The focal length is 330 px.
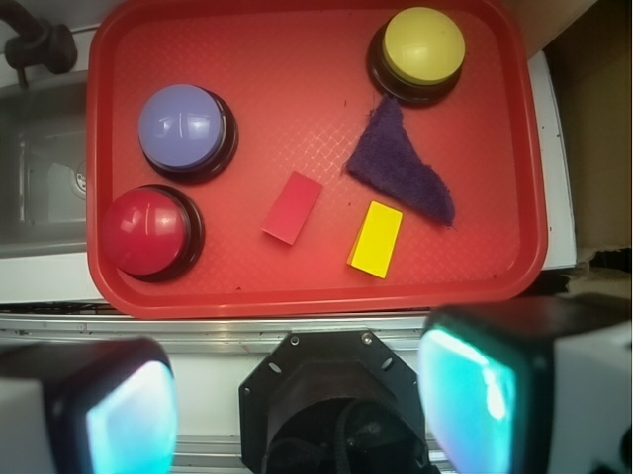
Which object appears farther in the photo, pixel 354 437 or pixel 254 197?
pixel 254 197

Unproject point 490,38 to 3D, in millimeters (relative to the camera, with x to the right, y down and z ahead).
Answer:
(191, -206, 308)

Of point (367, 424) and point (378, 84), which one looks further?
point (378, 84)

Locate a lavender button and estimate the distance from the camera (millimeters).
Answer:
(183, 124), 262 millimeters

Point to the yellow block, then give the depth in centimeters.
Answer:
(376, 238), 28.1 centimeters

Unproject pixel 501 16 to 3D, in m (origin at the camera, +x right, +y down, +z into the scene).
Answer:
(0.198, -0.222, 0.295)

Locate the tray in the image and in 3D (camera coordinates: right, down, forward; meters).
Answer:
(110,118), at (-0.178, -0.115, 0.294)

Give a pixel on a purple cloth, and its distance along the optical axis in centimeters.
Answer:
(401,166), 27.9 centimeters

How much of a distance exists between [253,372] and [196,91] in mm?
236

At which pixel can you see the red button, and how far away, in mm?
(146,230), 258 mm

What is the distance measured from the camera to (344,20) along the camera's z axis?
30.4cm

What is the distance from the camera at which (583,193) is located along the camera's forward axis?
0.305 metres

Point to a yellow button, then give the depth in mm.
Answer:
(424, 46), 261 mm

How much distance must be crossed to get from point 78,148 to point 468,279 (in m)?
0.384

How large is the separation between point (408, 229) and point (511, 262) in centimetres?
10.4

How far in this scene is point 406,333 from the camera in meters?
0.282

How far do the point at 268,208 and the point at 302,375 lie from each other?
0.468 feet

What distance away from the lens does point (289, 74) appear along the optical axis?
30.0 cm

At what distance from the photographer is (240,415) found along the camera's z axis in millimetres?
259

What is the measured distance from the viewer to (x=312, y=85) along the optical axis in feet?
0.982

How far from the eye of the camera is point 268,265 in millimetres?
290

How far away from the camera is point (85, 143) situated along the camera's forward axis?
0.285 metres
